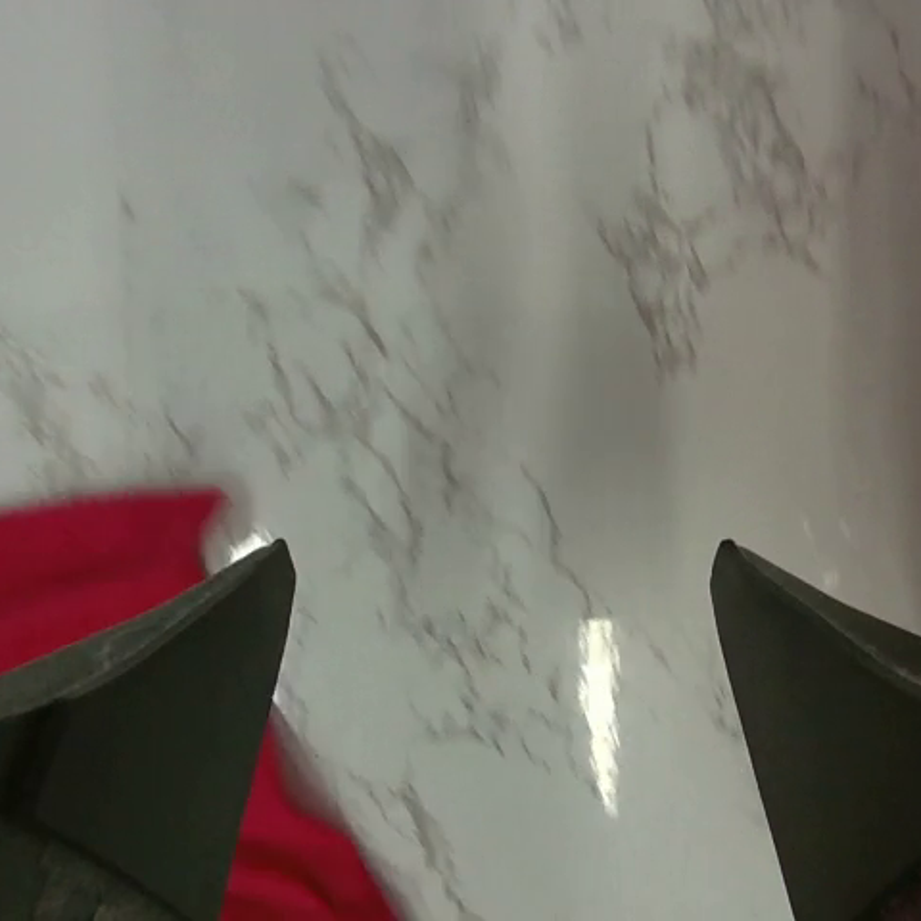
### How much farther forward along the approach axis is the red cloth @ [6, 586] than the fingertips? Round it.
3 centimetres

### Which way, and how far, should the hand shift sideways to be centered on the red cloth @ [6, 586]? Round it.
left: 14 centimetres

